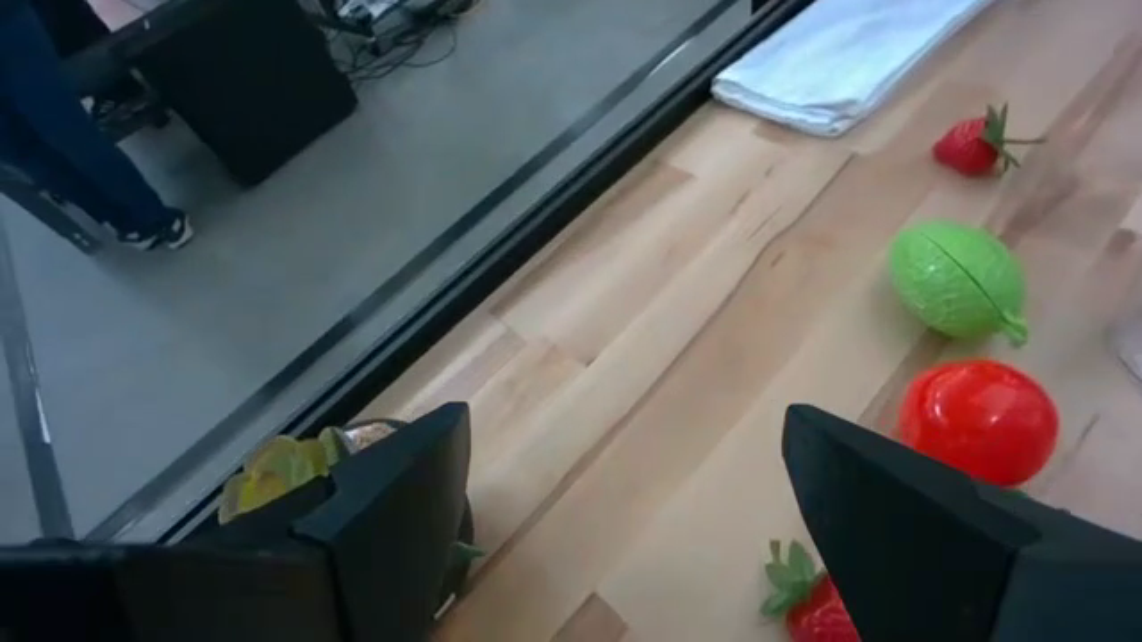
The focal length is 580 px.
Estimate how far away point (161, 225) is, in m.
2.02
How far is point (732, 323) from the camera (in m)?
0.33
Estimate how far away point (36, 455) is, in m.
1.65
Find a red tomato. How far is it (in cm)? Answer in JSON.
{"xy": [976, 412], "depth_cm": 22.6}
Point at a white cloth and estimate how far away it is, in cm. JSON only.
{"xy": [810, 81], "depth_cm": 42.4}
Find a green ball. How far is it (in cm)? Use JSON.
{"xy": [957, 273], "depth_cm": 26.1}
